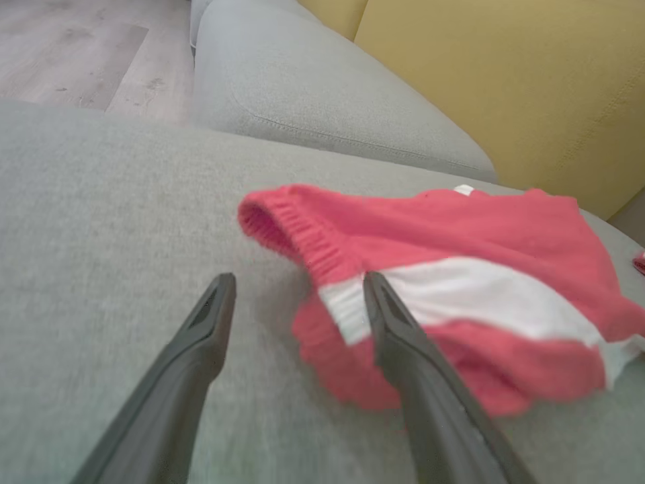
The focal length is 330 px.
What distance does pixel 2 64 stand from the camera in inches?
38.03

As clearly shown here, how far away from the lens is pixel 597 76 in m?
0.591

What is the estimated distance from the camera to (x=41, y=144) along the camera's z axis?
7.48 inches

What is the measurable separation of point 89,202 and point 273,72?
47.9 centimetres

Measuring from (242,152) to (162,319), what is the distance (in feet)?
0.579

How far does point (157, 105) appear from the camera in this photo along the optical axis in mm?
1106

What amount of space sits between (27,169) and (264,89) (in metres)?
0.401

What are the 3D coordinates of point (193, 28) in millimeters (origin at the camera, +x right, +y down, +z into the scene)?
(-577, -959, 1451)

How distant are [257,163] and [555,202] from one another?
8.33 inches

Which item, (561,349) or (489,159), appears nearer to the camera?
(561,349)

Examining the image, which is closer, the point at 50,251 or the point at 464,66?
the point at 50,251

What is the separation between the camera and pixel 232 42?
692 mm

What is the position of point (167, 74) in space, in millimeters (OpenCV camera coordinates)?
(-644, -696, 1337)

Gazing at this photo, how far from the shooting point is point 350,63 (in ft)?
2.562

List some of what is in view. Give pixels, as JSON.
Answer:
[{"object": "shorts", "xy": [472, 229]}]

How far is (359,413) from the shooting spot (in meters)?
0.128

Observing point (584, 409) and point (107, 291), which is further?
point (584, 409)

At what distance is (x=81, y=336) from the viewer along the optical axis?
111 millimetres
